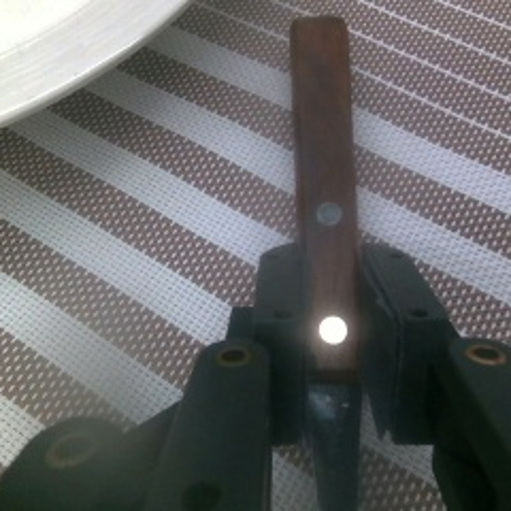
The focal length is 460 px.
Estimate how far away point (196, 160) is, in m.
0.128
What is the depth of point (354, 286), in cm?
9.0
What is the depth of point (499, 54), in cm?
13.8
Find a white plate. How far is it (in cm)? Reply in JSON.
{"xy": [15, 56], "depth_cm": 11.1}
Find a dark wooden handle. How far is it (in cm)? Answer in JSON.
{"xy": [318, 37], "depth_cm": 10.8}
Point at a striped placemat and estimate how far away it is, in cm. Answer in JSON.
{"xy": [52, 248], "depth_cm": 12.0}
